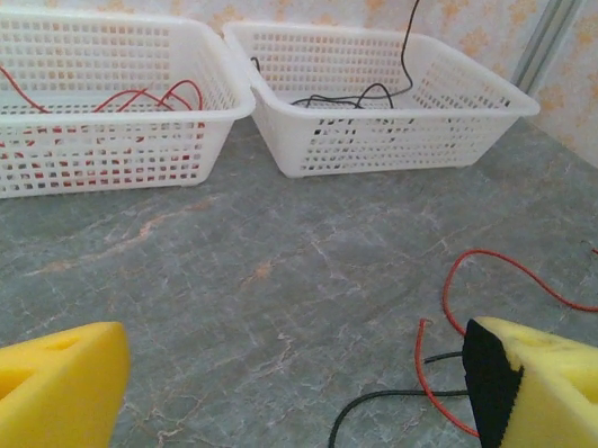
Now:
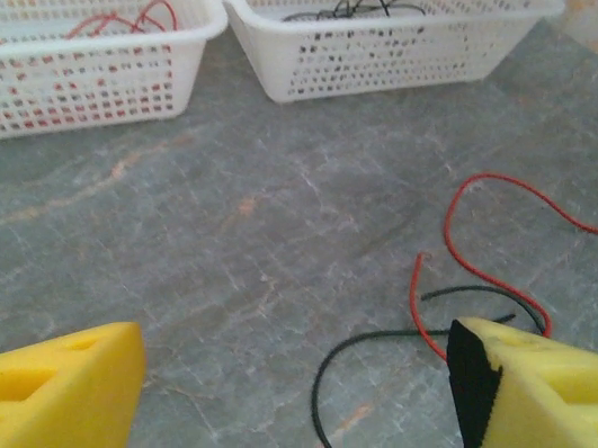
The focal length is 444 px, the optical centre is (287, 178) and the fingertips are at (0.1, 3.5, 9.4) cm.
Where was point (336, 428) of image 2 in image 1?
out of view
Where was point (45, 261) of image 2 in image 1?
[78, 311]
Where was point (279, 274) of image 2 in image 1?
[295, 333]
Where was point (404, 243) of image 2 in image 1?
[407, 310]
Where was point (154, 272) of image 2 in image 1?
[180, 327]
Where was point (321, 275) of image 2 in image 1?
[333, 336]
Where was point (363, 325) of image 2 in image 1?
[373, 385]
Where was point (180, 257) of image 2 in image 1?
[204, 313]
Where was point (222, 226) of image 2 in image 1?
[241, 287]
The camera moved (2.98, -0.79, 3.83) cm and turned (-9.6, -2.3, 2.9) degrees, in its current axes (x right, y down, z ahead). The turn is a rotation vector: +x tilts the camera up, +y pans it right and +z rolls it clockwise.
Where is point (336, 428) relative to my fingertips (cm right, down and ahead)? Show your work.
Same point in image 1: out of view, so can't triangulate
Depth by eye ≈ 24.6 cm
Right of the camera ≈ 2.8 cm
Down from the camera ≈ 14.0 cm
Offset = (right, down, depth) − fingertips = (2.8, 14.0, 24.6) − (0.1, 3.5, 9.4) = (2.7, 10.5, 15.2) cm
Is that point where the fingertips would close? no
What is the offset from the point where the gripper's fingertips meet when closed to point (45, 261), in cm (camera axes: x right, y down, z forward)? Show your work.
Same point in image 1: (78, 311)
Lens distortion: small
With the camera's turn undone = (78, 311) rotated by (9.6, 2.3, -2.9) degrees = (111, 241)
Shift in x = 111 − 45 = 66 px
Pixels from centre = 111 − 287 = -176 px
Depth = (focal length × move right − pixels from centre × move ahead) ÷ shift = (444 × 2.98 − (-176) × 3.83) ÷ 66 = (1323.12 − (-674.08)) ÷ 66 = 1997.2 ÷ 66 = 30.3 cm
Right of the camera ≈ -16.7 cm
Down from the camera ≈ 5.7 cm
Offset = (right, down, depth) − fingertips = (-16.7, 5.7, 30.3) − (0.1, 3.5, 9.4) = (-16.8, 2.2, 20.9) cm
Is that point where the fingertips would close? no
